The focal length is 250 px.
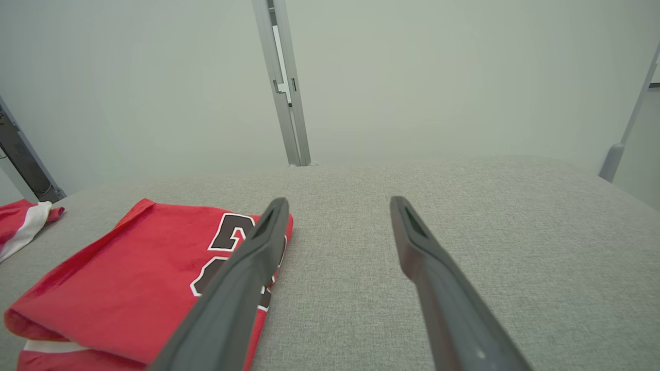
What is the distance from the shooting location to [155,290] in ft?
0.715

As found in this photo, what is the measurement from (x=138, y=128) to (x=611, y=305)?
3.669ft

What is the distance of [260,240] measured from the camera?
8.4 centimetres

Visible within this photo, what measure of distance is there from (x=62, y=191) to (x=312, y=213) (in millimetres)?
1254

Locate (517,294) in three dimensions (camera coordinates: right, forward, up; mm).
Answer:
(162, 214, -95)

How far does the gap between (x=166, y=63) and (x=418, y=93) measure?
736mm

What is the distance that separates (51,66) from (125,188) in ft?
2.129

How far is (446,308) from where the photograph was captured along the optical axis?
64 mm

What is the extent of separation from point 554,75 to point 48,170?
5.759 ft

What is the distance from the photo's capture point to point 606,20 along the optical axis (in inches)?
22.90

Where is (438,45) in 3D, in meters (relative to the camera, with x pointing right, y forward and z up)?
(0.283, 0.649, 0.362)

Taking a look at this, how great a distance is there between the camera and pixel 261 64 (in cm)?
71.1

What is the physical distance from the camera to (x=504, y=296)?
0.215 metres

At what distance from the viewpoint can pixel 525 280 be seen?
22.5cm

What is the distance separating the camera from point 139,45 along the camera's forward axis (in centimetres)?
71.1

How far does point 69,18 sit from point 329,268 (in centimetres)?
103.9

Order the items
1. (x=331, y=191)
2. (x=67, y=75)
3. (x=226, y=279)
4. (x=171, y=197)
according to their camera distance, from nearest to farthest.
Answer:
(x=226, y=279) → (x=331, y=191) → (x=171, y=197) → (x=67, y=75)

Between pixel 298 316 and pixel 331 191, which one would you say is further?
pixel 331 191

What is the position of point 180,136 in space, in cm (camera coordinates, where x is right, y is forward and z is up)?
(-49.3, 83.8, 16.1)

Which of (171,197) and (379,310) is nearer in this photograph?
(379,310)

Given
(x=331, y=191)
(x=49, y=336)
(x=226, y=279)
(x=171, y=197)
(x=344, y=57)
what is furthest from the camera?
(x=344, y=57)

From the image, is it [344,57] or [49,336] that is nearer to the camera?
[49,336]

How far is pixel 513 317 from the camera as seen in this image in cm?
19.9
